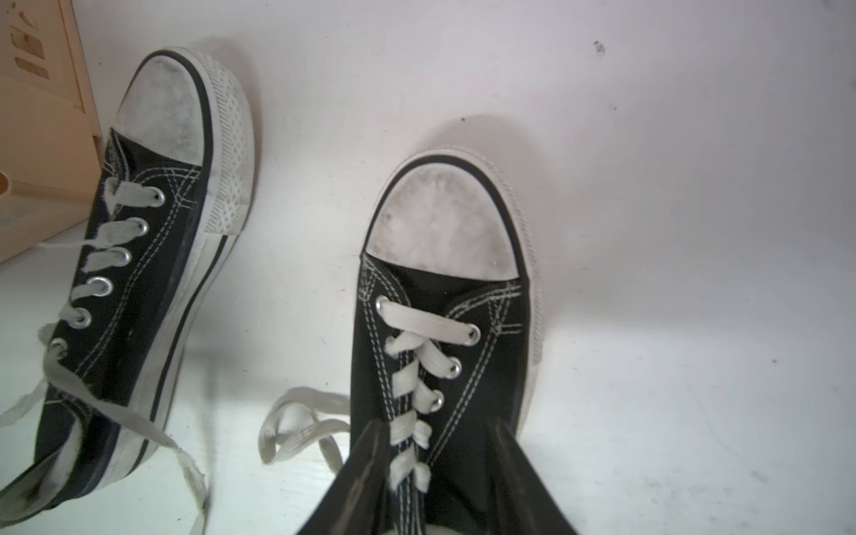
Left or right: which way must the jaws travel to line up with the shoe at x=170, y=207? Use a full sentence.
To center on the shoe at x=170, y=207, the arm must translate left.

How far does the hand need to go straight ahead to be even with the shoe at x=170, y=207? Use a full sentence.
The forward offset of the shoe at x=170, y=207 from the gripper's fingertips along the approach axis is 8.9 centimeters.

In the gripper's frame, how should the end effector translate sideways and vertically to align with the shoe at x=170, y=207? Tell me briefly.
Shift 13.7 centimeters left and 4.4 centimeters up.

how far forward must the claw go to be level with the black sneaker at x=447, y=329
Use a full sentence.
Measured along the approach axis, the fingertips are short of the black sneaker at x=447, y=329 by 3.2 centimeters.

